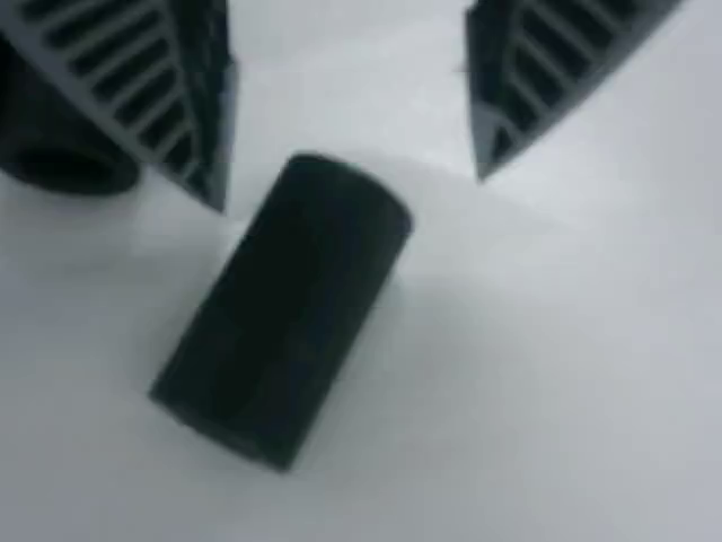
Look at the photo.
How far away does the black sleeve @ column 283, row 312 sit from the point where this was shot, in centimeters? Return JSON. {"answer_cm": 12.0}
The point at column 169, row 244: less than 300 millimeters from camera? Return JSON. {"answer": true}
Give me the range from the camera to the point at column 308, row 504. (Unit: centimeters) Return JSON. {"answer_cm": 17.6}
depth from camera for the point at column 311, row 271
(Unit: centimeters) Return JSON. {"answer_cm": 12.1}
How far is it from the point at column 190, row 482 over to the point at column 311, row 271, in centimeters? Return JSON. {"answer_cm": 11.2}
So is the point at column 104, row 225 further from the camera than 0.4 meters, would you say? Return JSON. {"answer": false}
